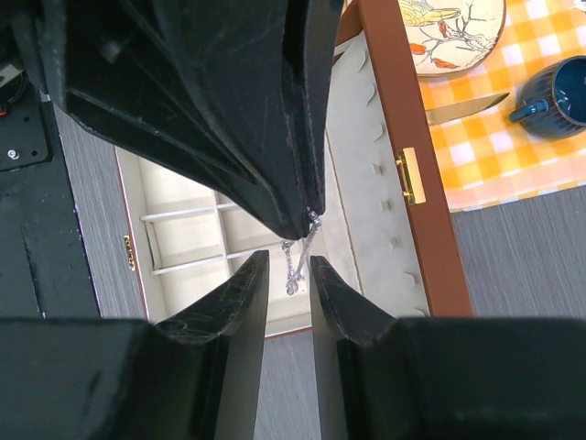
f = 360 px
The remaining forward travel before the fingers are even with the gold clasp near column 414, row 192 is 5.9 cm.
The bird plate near column 452, row 34 lies ahead of the gripper tips, along the gripper axis, by 37.5 cm.
Measured against the claw, the gold clasp near column 414, row 192 lies right.
To grasp the bird plate near column 452, row 34, the jaws have to slide right.
Only counting the approach direction, the knife near column 440, row 115 is forward of the fingertip plane by 29.8 cm.
